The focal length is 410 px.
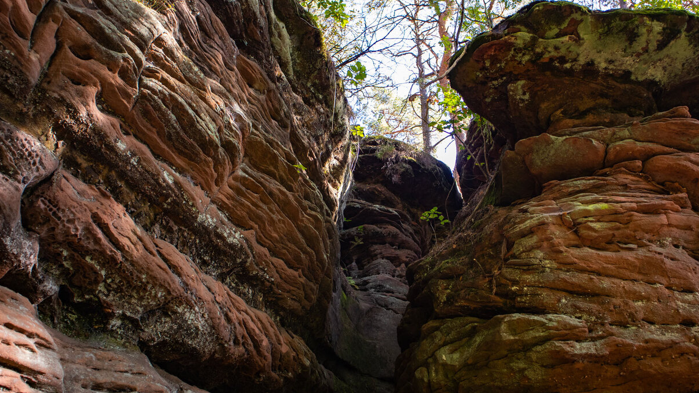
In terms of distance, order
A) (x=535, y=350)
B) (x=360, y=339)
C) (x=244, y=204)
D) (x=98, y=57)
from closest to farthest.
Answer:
(x=98, y=57) < (x=535, y=350) < (x=244, y=204) < (x=360, y=339)

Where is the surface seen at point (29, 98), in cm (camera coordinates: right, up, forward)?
(-315, 97, 413)

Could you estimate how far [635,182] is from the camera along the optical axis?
24.3ft

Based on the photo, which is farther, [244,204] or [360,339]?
[360,339]

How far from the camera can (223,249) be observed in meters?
6.62

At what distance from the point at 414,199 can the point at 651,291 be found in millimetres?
14103

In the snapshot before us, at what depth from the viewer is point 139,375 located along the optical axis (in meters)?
4.44

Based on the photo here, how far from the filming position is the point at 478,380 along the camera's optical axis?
20.6 ft

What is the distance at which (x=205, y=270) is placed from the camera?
6.38 m

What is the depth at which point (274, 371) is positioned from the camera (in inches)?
284

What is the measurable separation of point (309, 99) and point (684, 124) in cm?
860

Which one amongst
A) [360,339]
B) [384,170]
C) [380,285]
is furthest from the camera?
[384,170]

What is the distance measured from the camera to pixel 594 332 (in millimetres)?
5767

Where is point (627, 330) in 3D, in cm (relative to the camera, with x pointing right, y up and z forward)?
(391, -188, 566)

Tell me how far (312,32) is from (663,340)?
9.84 m

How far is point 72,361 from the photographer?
12.9ft

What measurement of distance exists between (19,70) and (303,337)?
6.99 metres

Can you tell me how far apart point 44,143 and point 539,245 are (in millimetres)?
7018

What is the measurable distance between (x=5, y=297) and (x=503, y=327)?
19.9 ft

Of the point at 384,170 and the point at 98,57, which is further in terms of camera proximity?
the point at 384,170

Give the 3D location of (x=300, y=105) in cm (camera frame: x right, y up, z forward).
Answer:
(-128, 242, 1085)

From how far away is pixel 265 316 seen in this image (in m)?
7.43

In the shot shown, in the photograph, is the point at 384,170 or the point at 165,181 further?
the point at 384,170
